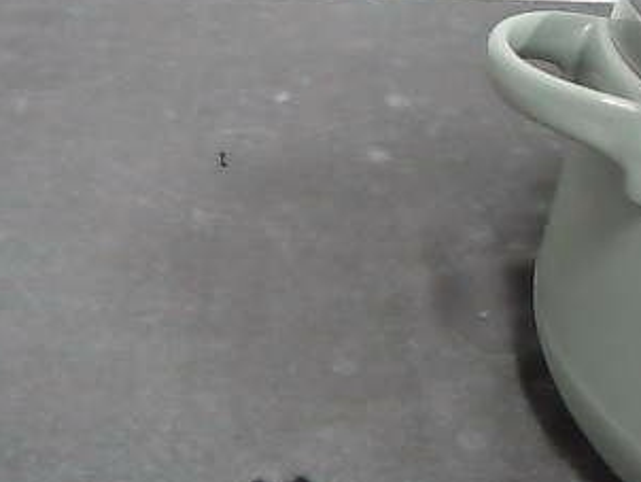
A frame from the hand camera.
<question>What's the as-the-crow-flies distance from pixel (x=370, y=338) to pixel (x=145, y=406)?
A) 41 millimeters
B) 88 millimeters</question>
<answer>B) 88 millimeters</answer>
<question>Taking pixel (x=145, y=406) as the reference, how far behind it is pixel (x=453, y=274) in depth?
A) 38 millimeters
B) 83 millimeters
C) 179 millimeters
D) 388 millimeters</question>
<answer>B) 83 millimeters</answer>
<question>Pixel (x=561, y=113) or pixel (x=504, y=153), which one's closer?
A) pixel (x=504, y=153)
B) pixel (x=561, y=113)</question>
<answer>B) pixel (x=561, y=113)</answer>
